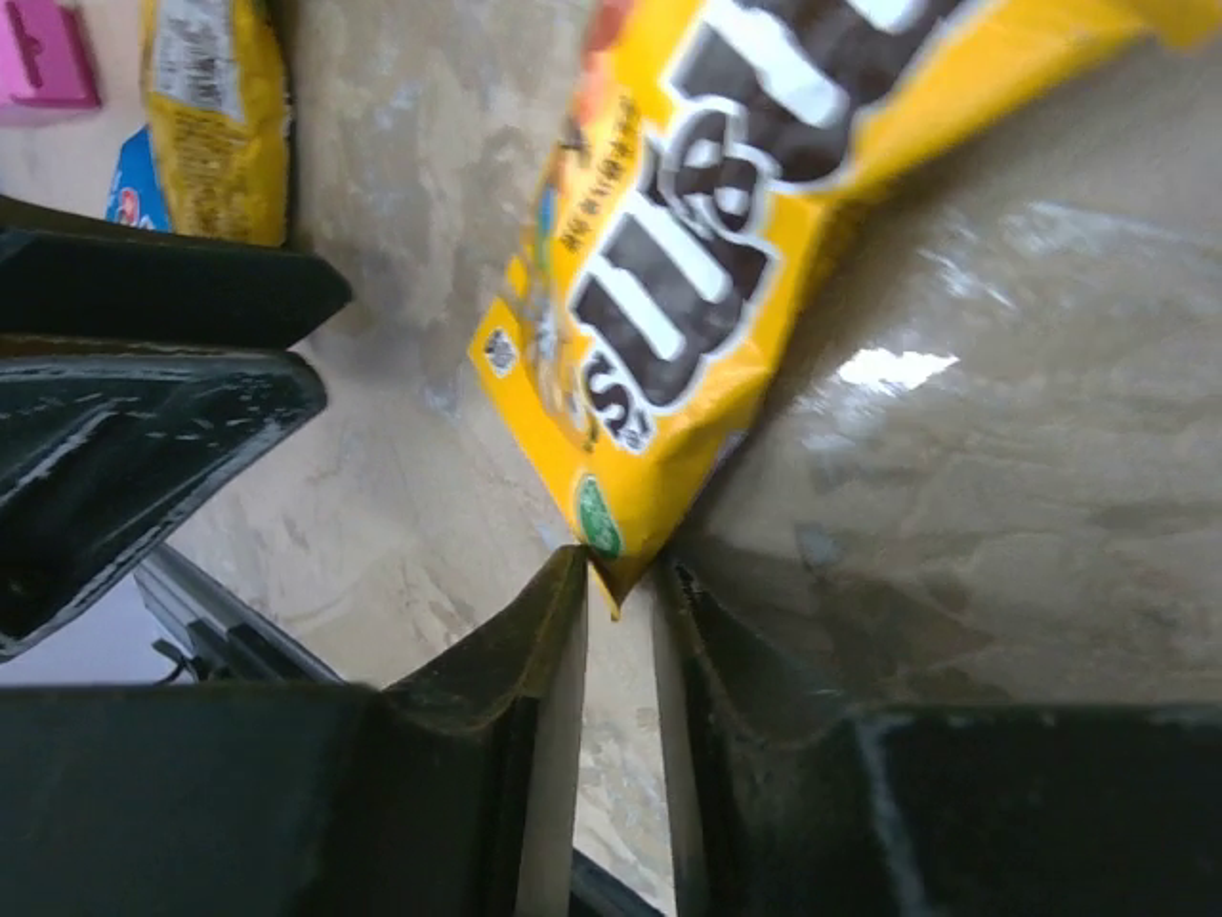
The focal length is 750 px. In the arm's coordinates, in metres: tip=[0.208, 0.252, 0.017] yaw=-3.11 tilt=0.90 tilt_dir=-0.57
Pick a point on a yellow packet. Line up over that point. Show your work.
Yellow packet: at (214, 77)
Going straight down, the gripper lands at: (648, 546)
Offset right in the picture ≈ -0.122 m
Offset up in the picture ≈ 0.091 m
Picture right, in the arm's axes = (cos(yaw), sin(yaw)) = (cos(-3.11), sin(-3.11)) = (-1.000, -0.032)
Picture up, in the arm's axes = (-sin(yaw), cos(yaw)) = (0.032, -1.000)
Move = offset right × picture right + offset up × picture up = -0.122 × (-1.000, -0.032) + 0.091 × (0.032, -1.000) = (0.125, -0.087) m
Goal = tip + move = (0.208, 0.252) + (0.125, -0.087) = (0.333, 0.165) m
Length of the move = √(0.125² + (-0.087)²) = 0.152 m
Lined up before moving (within 0.02 m)? 0.152 ≥ 0.02, so no
